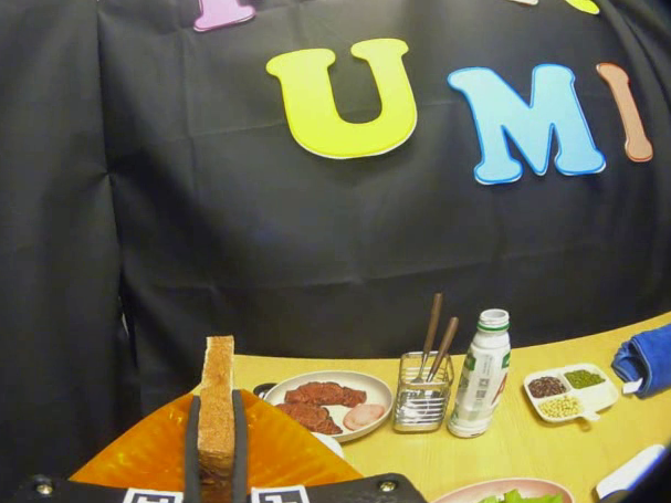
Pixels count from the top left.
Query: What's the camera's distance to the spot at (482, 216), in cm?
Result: about 74.1 centimetres
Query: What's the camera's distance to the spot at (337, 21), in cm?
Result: about 71.5 centimetres
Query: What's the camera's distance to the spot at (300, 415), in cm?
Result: about 48.4 centimetres
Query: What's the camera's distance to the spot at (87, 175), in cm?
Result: about 72.1 centimetres
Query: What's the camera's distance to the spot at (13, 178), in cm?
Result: about 50.4 centimetres
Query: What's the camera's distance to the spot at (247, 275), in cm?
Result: about 78.6 centimetres
